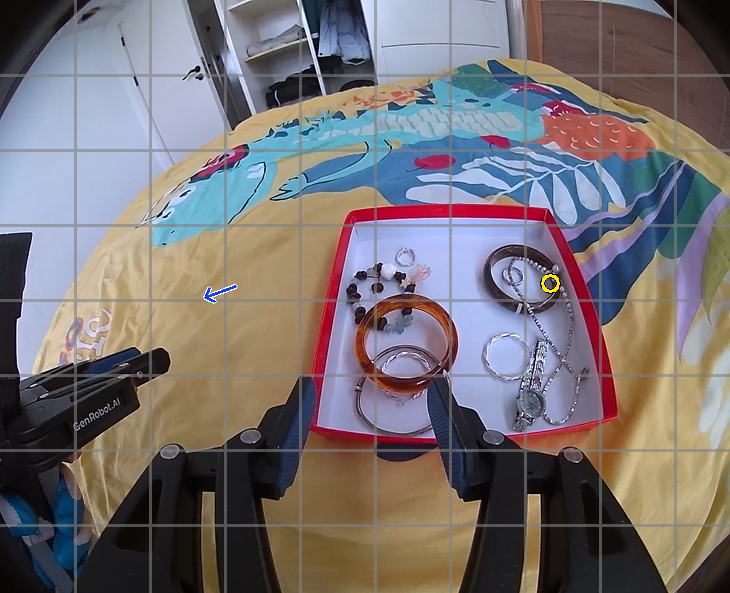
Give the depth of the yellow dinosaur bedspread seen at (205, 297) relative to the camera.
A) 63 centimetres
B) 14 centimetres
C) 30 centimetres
C)

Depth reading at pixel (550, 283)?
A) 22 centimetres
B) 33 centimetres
A)

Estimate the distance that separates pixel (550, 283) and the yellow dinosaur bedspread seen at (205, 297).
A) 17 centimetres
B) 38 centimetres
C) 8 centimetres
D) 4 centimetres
B)

